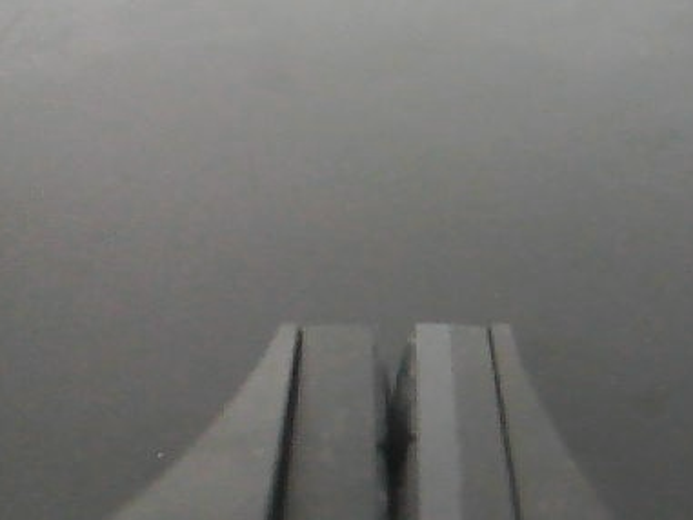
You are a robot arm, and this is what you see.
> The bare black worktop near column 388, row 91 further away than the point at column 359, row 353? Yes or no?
Yes.
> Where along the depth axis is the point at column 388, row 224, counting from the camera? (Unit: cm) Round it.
I'd estimate 35 cm.
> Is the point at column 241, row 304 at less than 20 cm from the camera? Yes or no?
No.
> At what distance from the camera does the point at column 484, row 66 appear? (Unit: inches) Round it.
About 17 in from the camera.
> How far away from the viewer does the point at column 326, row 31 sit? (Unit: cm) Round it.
I'd estimate 48 cm.
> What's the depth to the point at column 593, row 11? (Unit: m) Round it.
Its depth is about 0.47 m.
